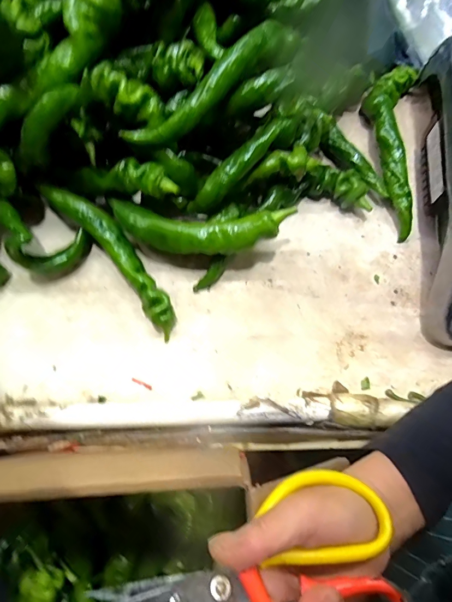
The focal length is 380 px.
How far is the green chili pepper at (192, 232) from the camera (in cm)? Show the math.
Opposite edges: (111, 203), (295, 212)
Physical size ≈ 19.5 cm
Apparent size = √((295 - 111)² + (212 - 203)²) = 184 px
Distance = focal length × physical size / apparent size = 380 × 19.5 / 184 = 40.3 cm
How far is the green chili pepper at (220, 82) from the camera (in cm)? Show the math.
Opposite edges: (132, 144), (292, 29)
Physical size ≈ 18.8 cm
Apparent size = √((292 - 132)² + (144 - 29)²) = 197 px
Distance = focal length × physical size / apparent size = 380 × 18.8 / 197 = 36.3 cm
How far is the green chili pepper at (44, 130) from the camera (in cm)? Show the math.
Opposite edges: (74, 84), (23, 173)
Physical size ≈ 9.6 cm
Apparent size = √((74 - 23)² + (173 - 84)²) = 103 px
Distance = focal length × physical size / apparent size = 380 × 9.6 / 103 = 35.4 cm
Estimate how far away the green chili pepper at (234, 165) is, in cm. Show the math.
Opposite edges: (282, 118), (191, 213)
Physical size ≈ 13.8 cm
Apparent size = √((282 - 191)² + (213 - 118)²) = 132 px
Distance = focal length × physical size / apparent size = 380 × 13.8 / 132 = 39.7 cm
